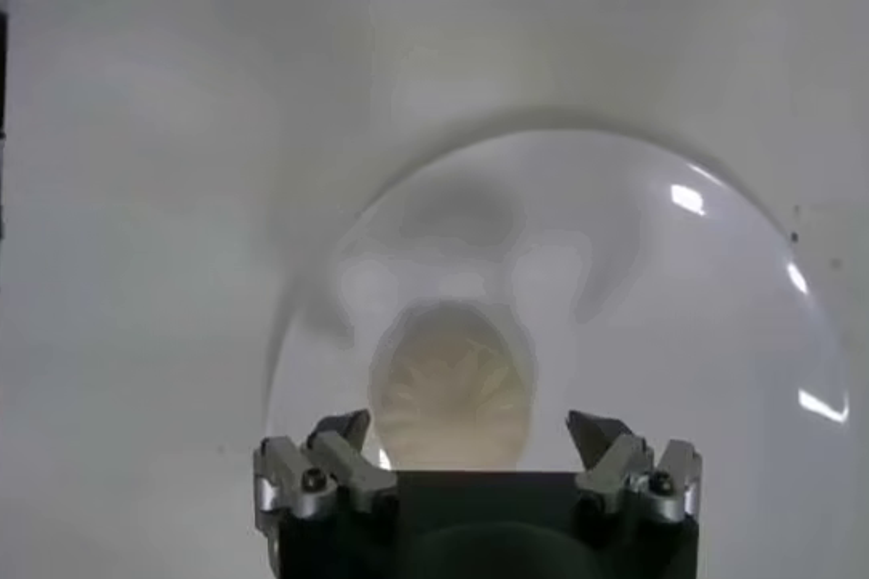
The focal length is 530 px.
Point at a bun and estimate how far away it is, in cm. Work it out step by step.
Location: (454, 387)
Edge pixels: (372, 387), (528, 387)
Size in the image = 528 - 372 = 156 px
Actual size ≈ 8.5 cm
Depth = focal length × actual size / size in the image = 530 × 8.5 / 156 = 28.9 cm
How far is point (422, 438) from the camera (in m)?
0.283
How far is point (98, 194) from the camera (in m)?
0.270
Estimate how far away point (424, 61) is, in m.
0.293
